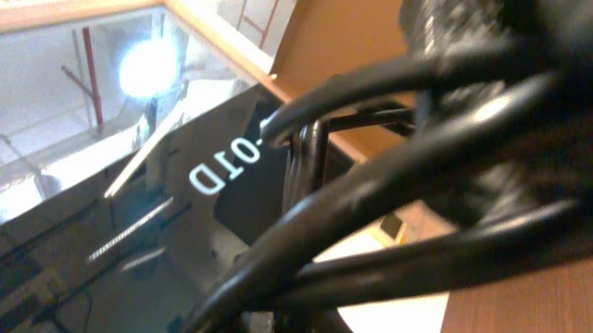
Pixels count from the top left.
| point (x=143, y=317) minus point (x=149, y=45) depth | -16.0 inches. |
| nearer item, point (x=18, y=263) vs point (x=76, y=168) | Point (x=18, y=263). |
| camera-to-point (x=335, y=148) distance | 40.2 inches. |
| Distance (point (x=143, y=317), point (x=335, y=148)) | 28.2 inches. |
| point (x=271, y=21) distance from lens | 137.0 inches. |
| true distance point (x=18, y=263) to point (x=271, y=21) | 137.8 inches. |
